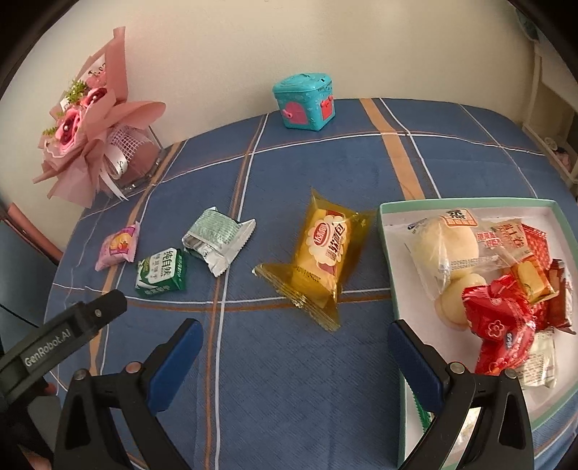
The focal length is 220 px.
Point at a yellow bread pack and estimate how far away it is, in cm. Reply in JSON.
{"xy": [334, 232], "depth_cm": 16.2}
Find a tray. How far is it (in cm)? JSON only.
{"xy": [420, 310], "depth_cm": 15.7}
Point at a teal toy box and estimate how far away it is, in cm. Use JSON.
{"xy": [303, 97], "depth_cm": 26.6}
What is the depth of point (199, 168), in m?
0.337
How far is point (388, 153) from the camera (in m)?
0.254
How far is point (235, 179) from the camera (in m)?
0.291
